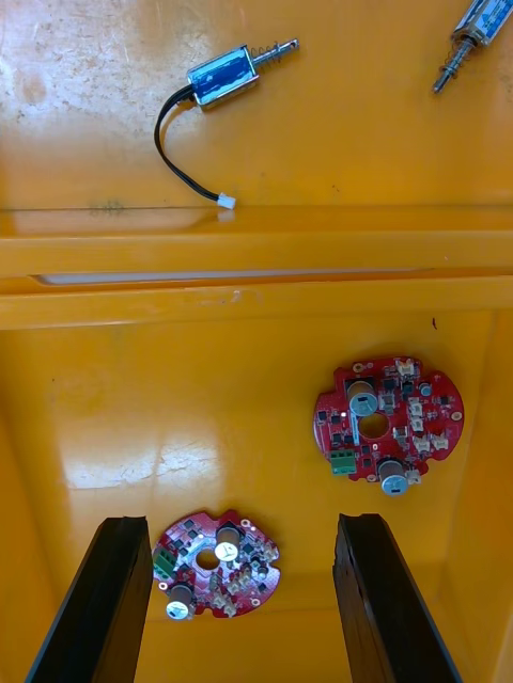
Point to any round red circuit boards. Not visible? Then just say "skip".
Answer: (388, 424)
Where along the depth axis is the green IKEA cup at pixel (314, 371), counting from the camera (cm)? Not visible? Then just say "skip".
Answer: skip
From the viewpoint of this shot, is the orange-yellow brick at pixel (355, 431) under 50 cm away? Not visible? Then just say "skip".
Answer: skip
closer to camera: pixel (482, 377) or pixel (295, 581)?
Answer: Pixel (482, 377).
